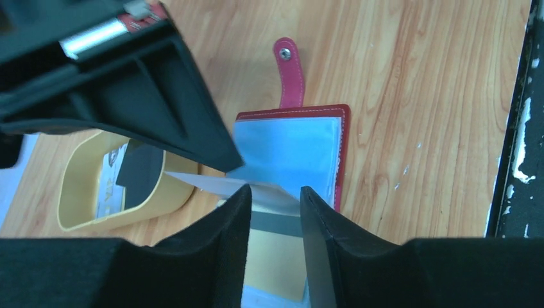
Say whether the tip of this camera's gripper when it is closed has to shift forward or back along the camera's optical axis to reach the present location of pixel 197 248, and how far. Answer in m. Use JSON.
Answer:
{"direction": "back", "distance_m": 0.081}

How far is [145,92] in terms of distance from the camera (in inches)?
5.98

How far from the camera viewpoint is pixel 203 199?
25.2cm

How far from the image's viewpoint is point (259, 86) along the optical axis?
0.251 metres

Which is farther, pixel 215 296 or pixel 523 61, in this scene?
pixel 523 61

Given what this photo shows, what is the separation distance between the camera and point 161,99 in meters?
0.149

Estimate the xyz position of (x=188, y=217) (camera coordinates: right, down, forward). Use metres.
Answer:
(-0.082, 0.056, 0.256)

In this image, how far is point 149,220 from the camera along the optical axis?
286mm

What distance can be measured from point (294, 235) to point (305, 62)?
0.140m

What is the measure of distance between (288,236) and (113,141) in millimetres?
258

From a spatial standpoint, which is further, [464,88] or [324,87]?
[324,87]

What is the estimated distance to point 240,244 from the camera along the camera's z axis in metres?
0.114

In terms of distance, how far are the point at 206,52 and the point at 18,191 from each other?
1.622ft

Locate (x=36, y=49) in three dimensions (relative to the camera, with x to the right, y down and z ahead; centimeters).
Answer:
(-10.9, -4.9, 12.4)

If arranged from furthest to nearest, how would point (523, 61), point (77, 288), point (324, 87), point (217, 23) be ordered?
1. point (217, 23)
2. point (324, 87)
3. point (523, 61)
4. point (77, 288)

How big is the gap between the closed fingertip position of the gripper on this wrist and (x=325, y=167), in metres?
0.050

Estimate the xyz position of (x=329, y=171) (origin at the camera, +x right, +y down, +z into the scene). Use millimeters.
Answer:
(35, 9, 183)

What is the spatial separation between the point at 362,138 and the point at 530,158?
8.6 cm

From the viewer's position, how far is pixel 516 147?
142 mm

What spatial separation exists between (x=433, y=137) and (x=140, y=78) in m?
0.170

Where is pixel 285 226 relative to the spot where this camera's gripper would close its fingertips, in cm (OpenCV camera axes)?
(0.7, 2.7, 3.3)

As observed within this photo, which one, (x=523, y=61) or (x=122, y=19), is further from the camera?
(x=523, y=61)

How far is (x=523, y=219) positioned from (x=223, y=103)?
0.773 ft

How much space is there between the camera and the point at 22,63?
0.441 ft

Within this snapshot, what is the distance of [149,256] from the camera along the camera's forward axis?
0.041m

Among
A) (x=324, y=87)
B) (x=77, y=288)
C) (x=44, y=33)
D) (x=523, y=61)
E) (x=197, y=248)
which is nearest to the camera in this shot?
(x=77, y=288)

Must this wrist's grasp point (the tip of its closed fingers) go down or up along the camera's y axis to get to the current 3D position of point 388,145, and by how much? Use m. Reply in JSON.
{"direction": "up", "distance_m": 0.026}
